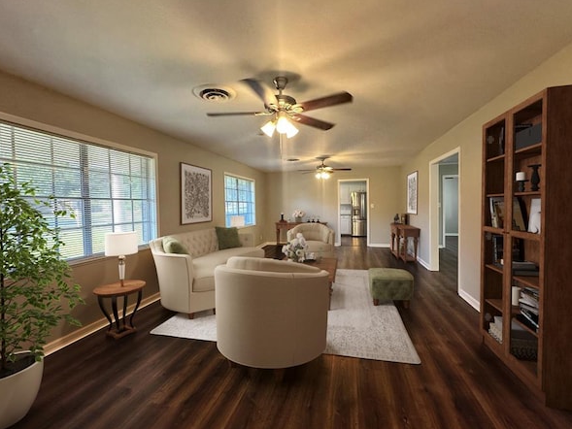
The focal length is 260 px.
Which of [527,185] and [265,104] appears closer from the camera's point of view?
[527,185]

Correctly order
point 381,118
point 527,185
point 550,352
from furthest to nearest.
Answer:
point 381,118 → point 527,185 → point 550,352

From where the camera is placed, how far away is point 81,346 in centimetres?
248

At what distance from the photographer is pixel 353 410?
1.67 meters

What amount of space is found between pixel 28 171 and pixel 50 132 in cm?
43

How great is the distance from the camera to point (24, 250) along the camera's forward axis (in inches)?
62.0

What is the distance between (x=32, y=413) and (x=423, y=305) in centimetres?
380

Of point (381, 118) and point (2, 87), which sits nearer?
point (2, 87)

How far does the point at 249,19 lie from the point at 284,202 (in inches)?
279

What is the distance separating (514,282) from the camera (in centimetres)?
202

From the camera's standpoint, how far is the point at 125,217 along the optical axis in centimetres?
337

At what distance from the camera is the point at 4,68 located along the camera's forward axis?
81.6 inches

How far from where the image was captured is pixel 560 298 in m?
1.64

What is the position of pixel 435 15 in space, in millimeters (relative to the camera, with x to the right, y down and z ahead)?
(864, -1154, 1501)

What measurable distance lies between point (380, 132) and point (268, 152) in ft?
7.58

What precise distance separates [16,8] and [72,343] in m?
2.69

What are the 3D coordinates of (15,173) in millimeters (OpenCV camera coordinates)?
(-2323, -354, 2237)

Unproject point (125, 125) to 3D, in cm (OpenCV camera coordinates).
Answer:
(-202, -112, 329)

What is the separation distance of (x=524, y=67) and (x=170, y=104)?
326 cm

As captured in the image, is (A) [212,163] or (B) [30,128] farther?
(A) [212,163]

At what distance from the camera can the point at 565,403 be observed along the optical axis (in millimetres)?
1648

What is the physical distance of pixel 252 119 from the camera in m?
3.34

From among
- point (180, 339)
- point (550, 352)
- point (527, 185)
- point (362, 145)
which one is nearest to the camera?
point (550, 352)
